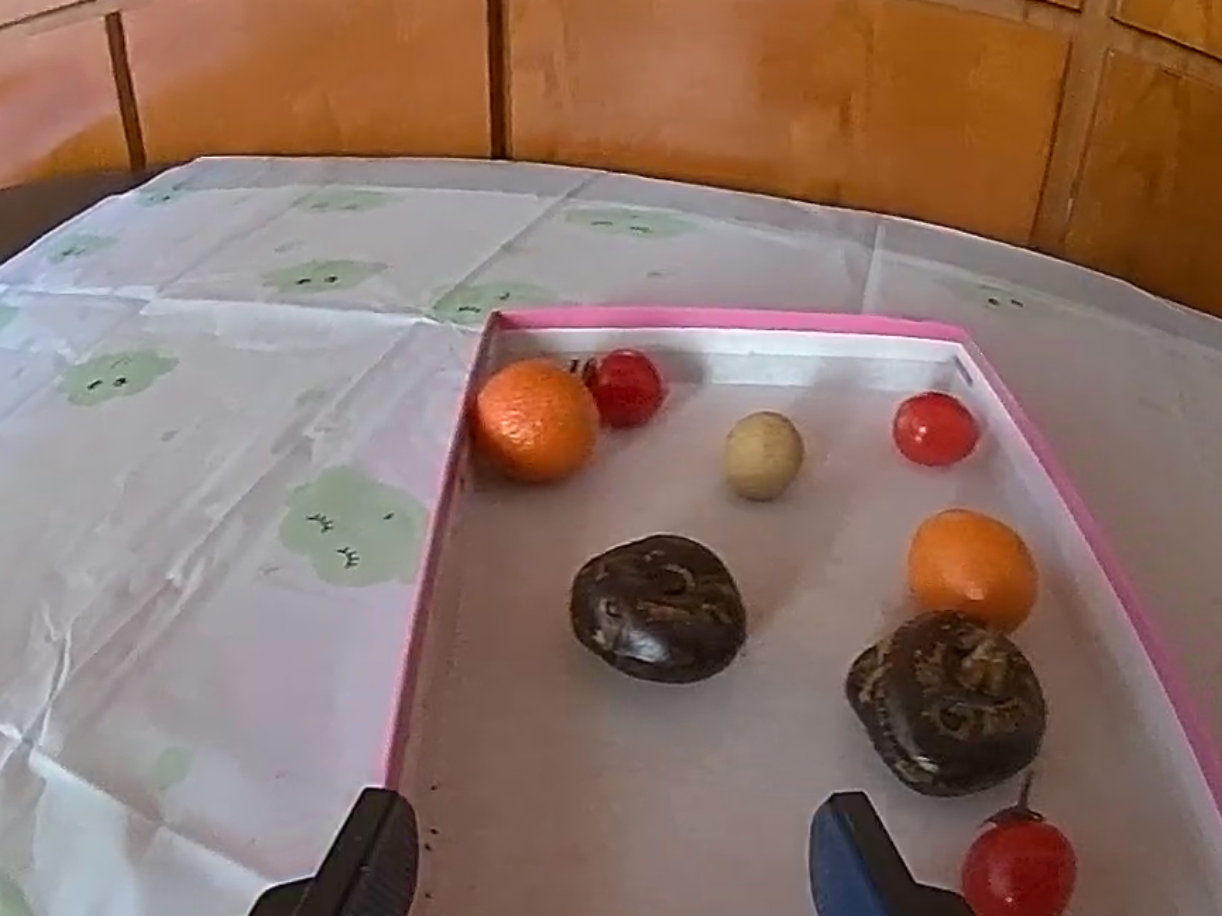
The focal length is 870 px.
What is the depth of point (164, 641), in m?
0.229
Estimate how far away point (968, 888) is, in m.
0.164
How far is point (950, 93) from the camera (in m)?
0.440
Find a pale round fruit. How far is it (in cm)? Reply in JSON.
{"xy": [761, 443], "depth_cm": 26.1}
